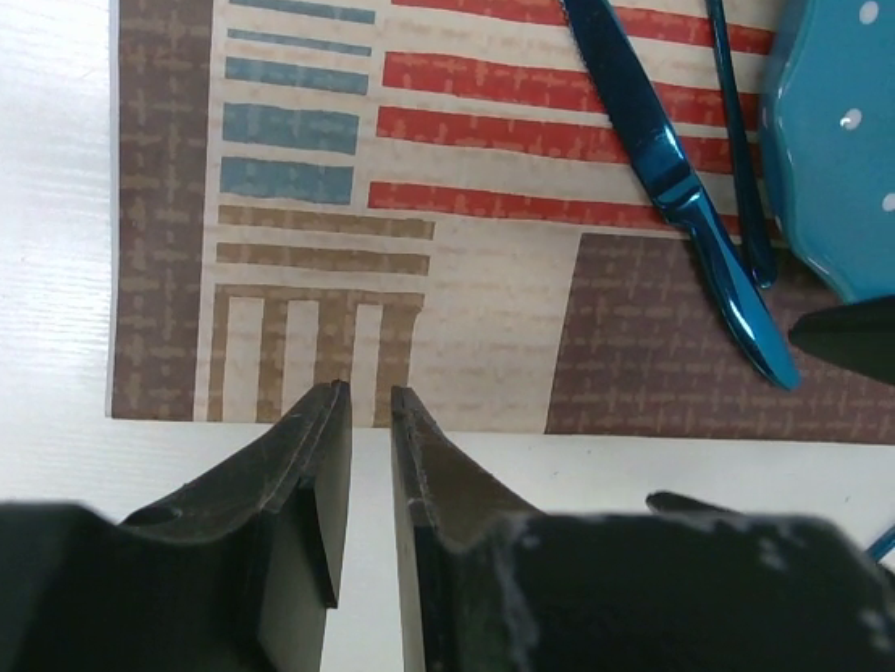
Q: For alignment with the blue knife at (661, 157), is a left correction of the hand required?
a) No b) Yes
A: a)
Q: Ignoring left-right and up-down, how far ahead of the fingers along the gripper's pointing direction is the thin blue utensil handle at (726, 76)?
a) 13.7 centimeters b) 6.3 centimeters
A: a)
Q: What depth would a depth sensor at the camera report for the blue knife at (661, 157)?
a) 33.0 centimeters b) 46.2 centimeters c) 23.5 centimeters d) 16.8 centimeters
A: c)
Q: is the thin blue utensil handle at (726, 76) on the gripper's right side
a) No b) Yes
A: b)
